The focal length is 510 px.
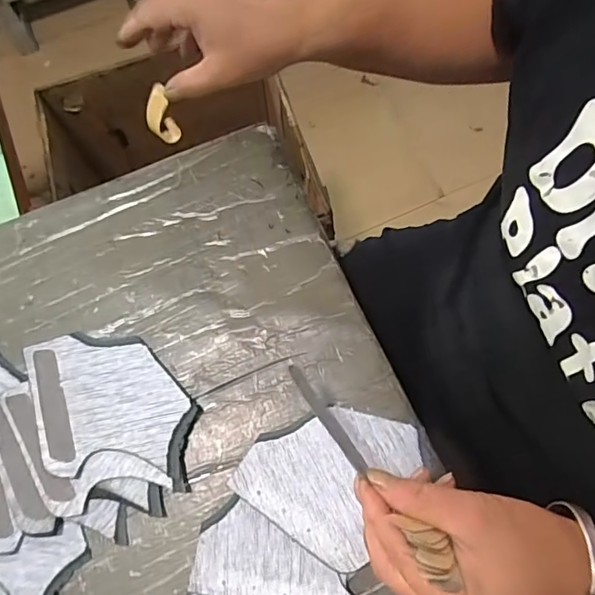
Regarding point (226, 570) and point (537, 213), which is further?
point (226, 570)

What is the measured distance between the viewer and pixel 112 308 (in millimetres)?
405

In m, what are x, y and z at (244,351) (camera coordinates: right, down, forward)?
(-0.041, 0.041, 0.390)

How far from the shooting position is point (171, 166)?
437 millimetres

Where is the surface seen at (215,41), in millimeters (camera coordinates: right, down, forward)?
(-59, -183, 367)

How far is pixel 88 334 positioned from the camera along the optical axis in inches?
15.63

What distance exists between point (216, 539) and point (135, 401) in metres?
0.11

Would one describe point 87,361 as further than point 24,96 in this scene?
No

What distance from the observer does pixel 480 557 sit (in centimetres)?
25.2

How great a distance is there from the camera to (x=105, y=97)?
700 millimetres

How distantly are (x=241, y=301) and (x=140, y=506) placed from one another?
163 mm

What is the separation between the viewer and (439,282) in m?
0.43

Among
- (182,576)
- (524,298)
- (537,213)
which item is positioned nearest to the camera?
(537,213)

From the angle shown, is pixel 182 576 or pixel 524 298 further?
pixel 182 576

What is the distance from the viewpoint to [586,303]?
0.864 ft

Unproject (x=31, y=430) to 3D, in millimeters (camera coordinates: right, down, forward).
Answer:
(-191, 95, 367)

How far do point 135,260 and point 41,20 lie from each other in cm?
153.2

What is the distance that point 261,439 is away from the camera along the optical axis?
1.187 ft

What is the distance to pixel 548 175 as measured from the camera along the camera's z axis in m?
0.27

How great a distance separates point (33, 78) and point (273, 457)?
1669 mm

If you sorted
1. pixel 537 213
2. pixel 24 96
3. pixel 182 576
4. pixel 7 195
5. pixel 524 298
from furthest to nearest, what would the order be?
pixel 24 96
pixel 7 195
pixel 182 576
pixel 524 298
pixel 537 213

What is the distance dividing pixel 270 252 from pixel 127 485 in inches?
7.91

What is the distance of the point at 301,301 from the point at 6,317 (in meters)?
0.23
